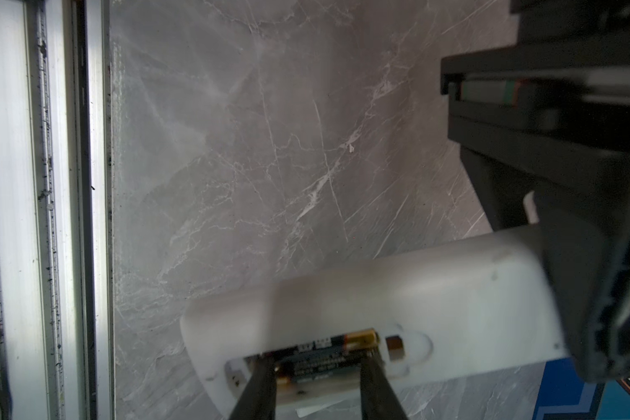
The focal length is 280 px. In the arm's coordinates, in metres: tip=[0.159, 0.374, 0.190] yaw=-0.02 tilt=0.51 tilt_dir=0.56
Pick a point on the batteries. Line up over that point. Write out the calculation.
Batteries: at (329, 356)
Where the gripper would land: (318, 369)
Gap right in the picture ~ 0.004 m
Gap up in the picture ~ 0.004 m
Picture right, in the arm's axes = (cos(yaw), sin(yaw)) = (cos(-0.02), sin(-0.02)) = (1.000, -0.020)
Picture up, in the arm's axes = (-sin(yaw), cos(yaw)) = (0.020, 1.000)
Move = gap right * picture right + gap up * picture up = 0.004 * (1.000, -0.020) + 0.004 * (0.020, 1.000) = (0.004, 0.004) m
Target = tip + move = (0.159, 0.374) + (0.004, 0.004) = (0.163, 0.378) m
Distance to move = sqrt(0.004**2 + 0.004**2) = 0.006 m
Lined up before the move (within 0.02 m)? 0.006 < 0.02, so yes
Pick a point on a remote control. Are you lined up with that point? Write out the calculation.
Remote control: at (410, 294)
Where the gripper would land: (318, 369)
Gap right in the picture ~ 0.024 m
Gap up in the picture ~ 0.027 m
Picture right, in the arm's axes = (cos(yaw), sin(yaw)) = (cos(-0.02), sin(-0.02)) = (1.000, -0.020)
Picture up, in the arm's axes = (-sin(yaw), cos(yaw)) = (0.020, 1.000)
Move = gap right * picture right + gap up * picture up = 0.024 * (1.000, -0.020) + 0.027 * (0.020, 1.000) = (0.025, 0.027) m
Target = tip + move = (0.159, 0.374) + (0.025, 0.027) = (0.184, 0.401) m
Distance to move = sqrt(0.025**2 + 0.027**2) = 0.037 m
Lined up (within 0.02 m)? 0.037 >= 0.02, so no
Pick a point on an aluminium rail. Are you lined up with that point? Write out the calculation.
Aluminium rail: at (18, 186)
Where the gripper would land: (318, 369)
Gap right in the picture ~ -0.135 m
Gap up in the picture ~ 0.046 m
Picture right, in the arm's axes = (cos(yaw), sin(yaw)) = (cos(-0.02), sin(-0.02)) = (1.000, -0.020)
Picture up, in the arm's axes = (-sin(yaw), cos(yaw)) = (0.020, 1.000)
Move = gap right * picture right + gap up * picture up = -0.135 * (1.000, -0.020) + 0.046 * (0.020, 1.000) = (-0.134, 0.049) m
Target = tip + move = (0.159, 0.374) + (-0.134, 0.049) = (0.025, 0.423) m
Distance to move = sqrt((-0.134)**2 + 0.049**2) = 0.143 m
Lined up (within 0.02 m)? 0.143 >= 0.02, so no
